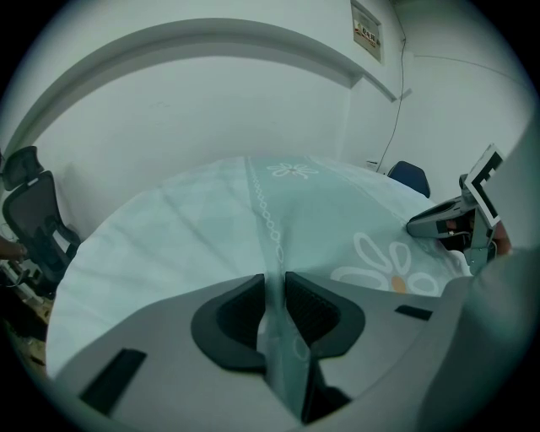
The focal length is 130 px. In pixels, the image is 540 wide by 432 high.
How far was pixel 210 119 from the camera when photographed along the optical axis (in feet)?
1.879

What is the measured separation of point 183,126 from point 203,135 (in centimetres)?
12.8

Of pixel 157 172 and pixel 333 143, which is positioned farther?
pixel 333 143

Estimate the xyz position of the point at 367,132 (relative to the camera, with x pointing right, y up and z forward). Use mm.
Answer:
(902, 761, 899)

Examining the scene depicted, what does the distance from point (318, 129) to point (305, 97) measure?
25.5 centimetres

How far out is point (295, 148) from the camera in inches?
34.08

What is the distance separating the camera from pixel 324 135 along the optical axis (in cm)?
87.6

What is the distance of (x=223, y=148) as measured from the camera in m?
0.693

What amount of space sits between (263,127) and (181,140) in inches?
19.42

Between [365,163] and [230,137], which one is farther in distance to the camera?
[365,163]

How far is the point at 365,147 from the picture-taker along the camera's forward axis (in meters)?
0.987

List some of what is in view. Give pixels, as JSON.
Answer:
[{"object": "office chair", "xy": [29, 218]}, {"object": "tablecloth", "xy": [275, 253]}]

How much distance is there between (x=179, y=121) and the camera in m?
0.511

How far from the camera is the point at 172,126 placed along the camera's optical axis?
0.509 m

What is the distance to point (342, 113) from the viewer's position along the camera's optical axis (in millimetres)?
810

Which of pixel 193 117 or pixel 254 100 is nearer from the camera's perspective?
pixel 193 117

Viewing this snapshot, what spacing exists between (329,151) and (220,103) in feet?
2.948

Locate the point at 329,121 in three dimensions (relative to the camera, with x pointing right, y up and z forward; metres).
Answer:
(0.461, 0.735, 0.820)
